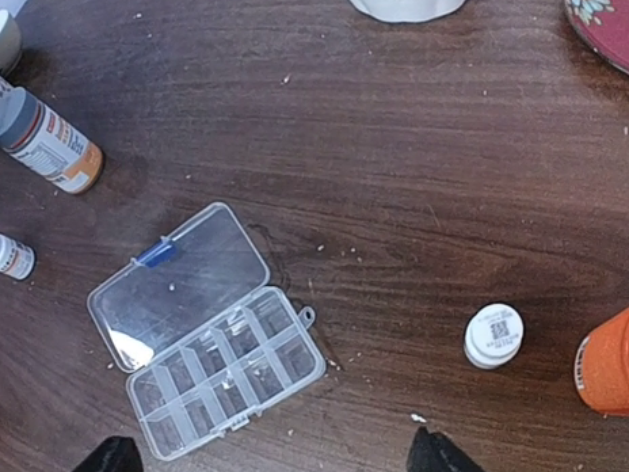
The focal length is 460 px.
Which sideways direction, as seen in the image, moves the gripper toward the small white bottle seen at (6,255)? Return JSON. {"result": "left"}
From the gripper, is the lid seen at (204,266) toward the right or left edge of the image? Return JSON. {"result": "left"}
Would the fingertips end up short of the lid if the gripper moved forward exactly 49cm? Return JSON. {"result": false}
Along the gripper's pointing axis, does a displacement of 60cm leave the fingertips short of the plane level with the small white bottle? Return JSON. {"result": false}
